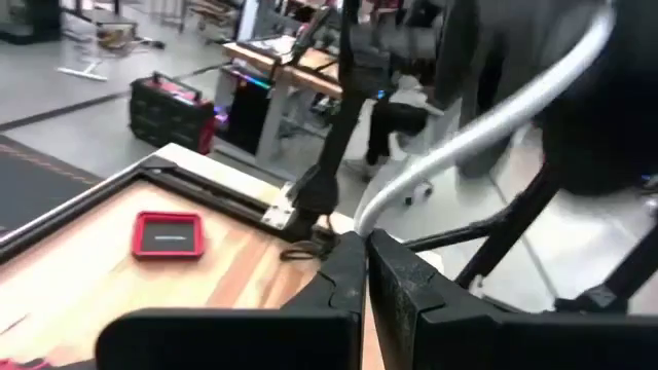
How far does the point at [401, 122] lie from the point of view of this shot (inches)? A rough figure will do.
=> 110 in
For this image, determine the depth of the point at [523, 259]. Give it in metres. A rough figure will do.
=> 2.72 m
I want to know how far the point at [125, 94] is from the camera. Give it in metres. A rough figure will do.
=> 2.94 m
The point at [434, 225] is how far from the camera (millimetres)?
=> 2694 mm
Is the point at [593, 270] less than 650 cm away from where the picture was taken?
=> yes
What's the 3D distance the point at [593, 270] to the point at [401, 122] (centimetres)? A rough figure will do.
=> 206 cm
